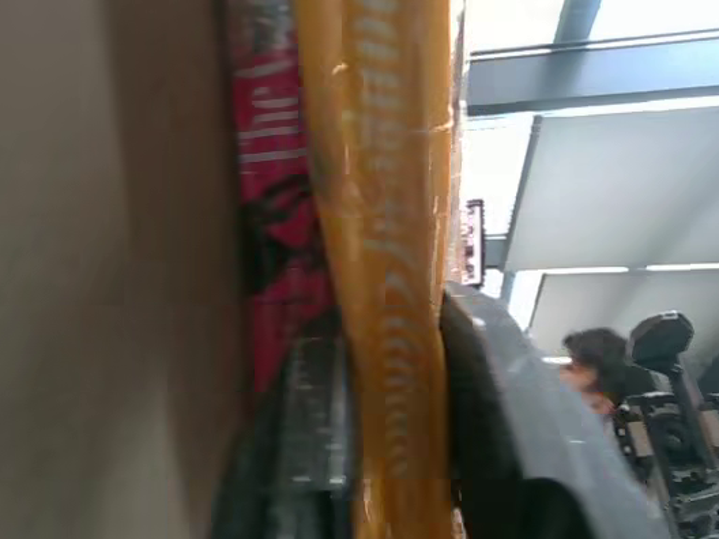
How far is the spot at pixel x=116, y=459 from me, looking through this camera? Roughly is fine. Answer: 82 millimetres
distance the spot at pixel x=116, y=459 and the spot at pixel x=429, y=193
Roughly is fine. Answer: 63 millimetres
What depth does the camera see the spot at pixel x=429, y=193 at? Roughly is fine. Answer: 74 millimetres
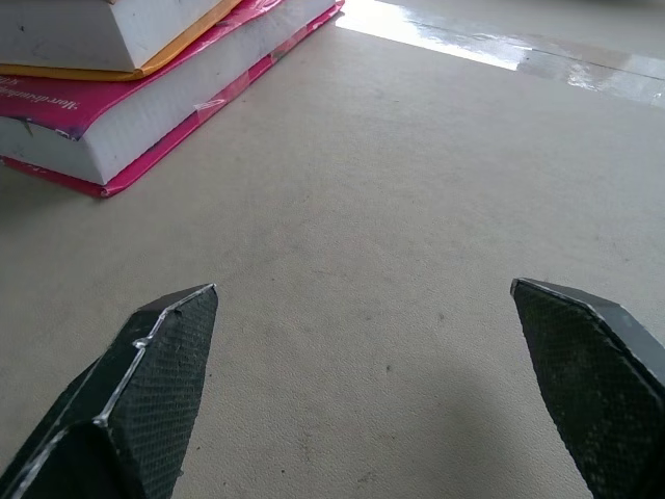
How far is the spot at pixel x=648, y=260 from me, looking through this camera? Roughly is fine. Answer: 131 millimetres
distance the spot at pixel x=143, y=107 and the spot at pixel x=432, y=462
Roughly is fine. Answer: 162 millimetres
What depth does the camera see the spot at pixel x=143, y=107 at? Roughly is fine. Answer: 165 millimetres
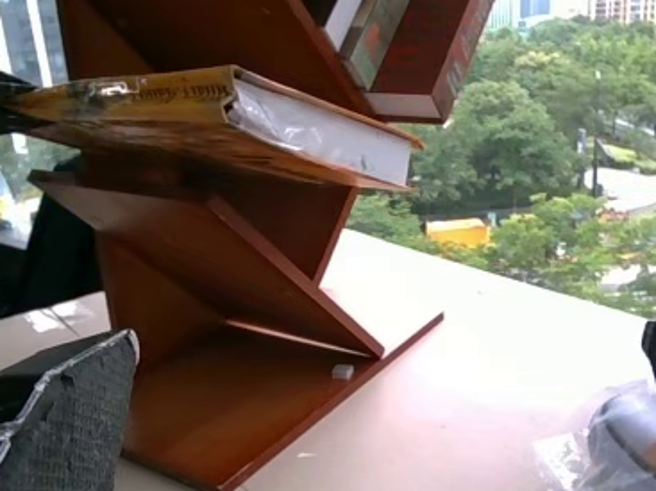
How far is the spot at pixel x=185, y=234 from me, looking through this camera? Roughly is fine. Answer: 420 millimetres
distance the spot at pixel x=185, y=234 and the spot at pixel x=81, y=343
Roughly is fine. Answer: 331 millimetres
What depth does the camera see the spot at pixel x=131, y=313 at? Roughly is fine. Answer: 525 millimetres
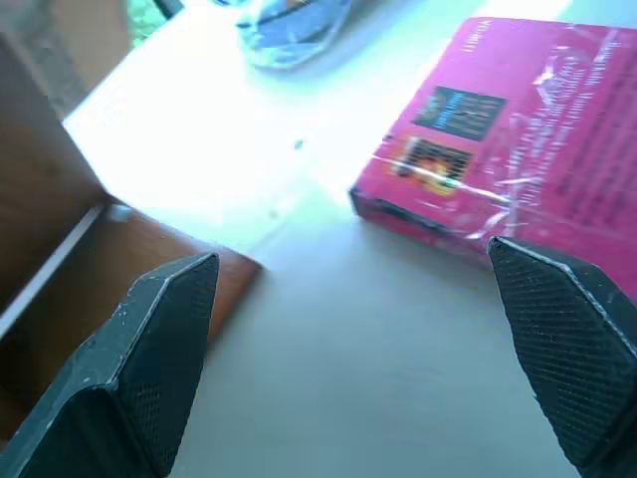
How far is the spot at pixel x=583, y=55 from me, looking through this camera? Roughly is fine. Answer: 205 millimetres
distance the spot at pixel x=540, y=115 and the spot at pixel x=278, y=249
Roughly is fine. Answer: 165 millimetres
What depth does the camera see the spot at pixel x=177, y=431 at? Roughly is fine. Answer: 72 millimetres
